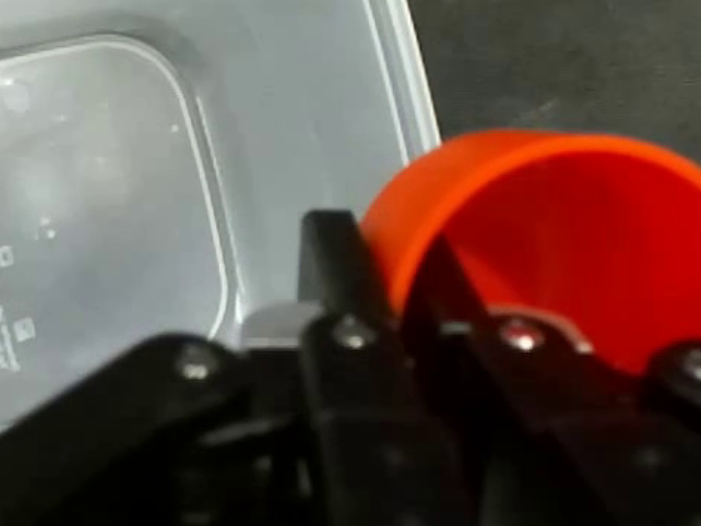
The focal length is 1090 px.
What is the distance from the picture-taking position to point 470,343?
0.441ft

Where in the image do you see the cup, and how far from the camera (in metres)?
(602,236), 0.193 metres

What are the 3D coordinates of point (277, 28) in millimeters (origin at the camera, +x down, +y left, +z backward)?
(-67, 21, -308)

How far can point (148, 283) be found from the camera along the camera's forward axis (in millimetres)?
346

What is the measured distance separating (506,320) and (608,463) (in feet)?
0.119

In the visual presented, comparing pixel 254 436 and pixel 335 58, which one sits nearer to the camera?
pixel 254 436

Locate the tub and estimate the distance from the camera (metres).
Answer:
[313, 8], 0.294 metres

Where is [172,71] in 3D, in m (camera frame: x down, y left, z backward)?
(-0.061, 0.057, -0.343)

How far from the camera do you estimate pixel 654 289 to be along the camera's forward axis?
191 millimetres

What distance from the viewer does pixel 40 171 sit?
0.325 metres

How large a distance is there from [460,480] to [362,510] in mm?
11

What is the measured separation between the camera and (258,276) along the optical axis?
13.96 inches

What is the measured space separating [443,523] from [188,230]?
0.267 m

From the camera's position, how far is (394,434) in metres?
0.103

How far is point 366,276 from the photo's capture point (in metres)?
0.148

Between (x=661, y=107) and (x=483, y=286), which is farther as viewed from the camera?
(x=661, y=107)

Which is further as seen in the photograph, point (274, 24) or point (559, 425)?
point (274, 24)

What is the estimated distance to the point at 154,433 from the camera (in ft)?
0.351
